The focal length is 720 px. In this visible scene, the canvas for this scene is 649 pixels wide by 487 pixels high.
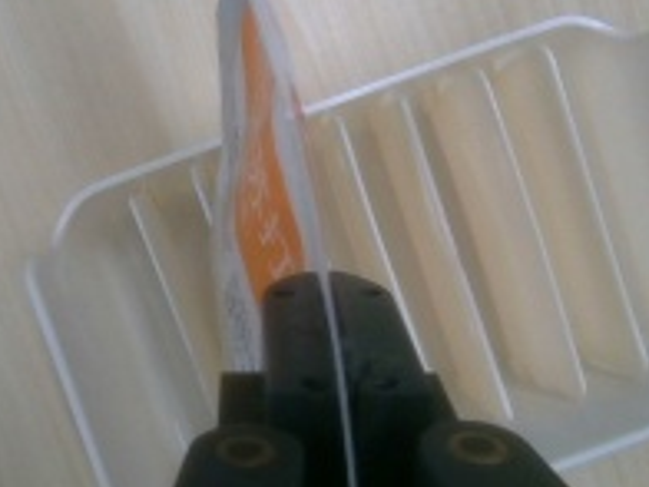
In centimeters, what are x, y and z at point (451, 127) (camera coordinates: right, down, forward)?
(5.1, -4.7, 30.4)

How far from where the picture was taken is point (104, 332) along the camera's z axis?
0.985 feet

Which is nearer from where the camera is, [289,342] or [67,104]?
[289,342]

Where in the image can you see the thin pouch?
(259, 163)

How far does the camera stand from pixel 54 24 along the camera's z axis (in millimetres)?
298

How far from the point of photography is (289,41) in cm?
31.2

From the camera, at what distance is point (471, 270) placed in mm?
316

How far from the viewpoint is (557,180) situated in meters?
0.304

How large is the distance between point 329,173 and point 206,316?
8.0 centimetres

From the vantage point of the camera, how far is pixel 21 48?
296 mm

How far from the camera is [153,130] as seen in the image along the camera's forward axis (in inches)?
11.97

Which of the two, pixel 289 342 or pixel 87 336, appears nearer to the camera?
pixel 289 342

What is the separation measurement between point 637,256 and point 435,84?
10.9 centimetres

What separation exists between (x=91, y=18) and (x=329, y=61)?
0.336 ft

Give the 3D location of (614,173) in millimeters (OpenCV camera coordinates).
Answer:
(115, -27, 303)

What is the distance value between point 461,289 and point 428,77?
3.53 inches

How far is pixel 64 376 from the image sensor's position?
0.214 m

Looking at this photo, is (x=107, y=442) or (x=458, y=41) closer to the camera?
(x=107, y=442)
